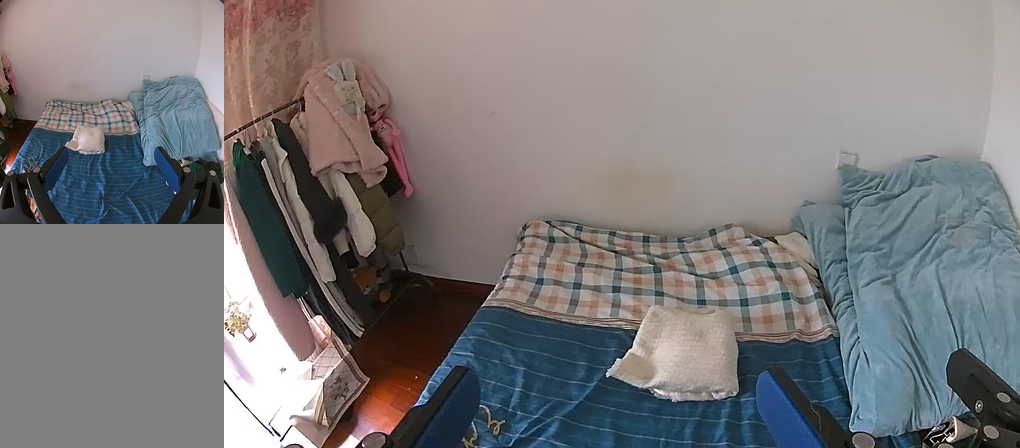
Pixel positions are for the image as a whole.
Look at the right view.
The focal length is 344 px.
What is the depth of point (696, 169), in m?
1.096
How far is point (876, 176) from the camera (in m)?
0.890
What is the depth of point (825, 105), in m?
0.852
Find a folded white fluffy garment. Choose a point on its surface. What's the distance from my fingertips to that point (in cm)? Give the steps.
Where the fingertips would meet: at (615, 359), depth ≈ 13.1 cm
Folded white fluffy garment: at (684, 361), depth ≈ 72.8 cm
Ahead = object depth − fingertip depth = 72.8 − 13.1 = 59.7 cm
Right of the fingertips ≈ 14.9 cm
Down from the fingertips ≈ 16.5 cm
Straight-line distance = √(ahead² + right² + down²) = √(59.7² + 14.9² + 16.5²) = 63.7 cm
